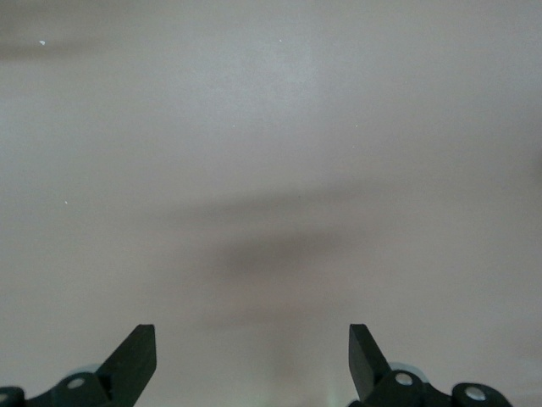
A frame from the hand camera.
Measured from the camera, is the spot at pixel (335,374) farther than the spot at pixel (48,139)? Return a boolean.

true

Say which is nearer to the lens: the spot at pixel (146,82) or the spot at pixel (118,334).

the spot at pixel (146,82)

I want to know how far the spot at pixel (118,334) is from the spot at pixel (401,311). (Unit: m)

0.527m

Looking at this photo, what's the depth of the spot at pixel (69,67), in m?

0.500m

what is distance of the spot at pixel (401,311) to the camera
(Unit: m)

0.603m

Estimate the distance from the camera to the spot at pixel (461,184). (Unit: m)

0.549m

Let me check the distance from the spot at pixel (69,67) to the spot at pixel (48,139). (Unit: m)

0.119m

